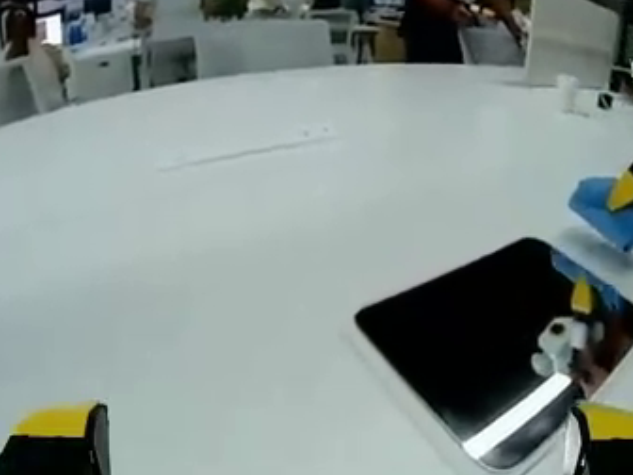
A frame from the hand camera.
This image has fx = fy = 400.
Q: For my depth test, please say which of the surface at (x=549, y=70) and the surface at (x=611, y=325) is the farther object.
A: surface at (x=549, y=70)
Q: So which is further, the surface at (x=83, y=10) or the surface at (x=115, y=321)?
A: surface at (x=83, y=10)
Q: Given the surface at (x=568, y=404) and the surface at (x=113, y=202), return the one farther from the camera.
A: surface at (x=113, y=202)
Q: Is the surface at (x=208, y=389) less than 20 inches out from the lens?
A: Yes
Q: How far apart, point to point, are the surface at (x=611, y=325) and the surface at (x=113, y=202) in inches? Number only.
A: 22.5
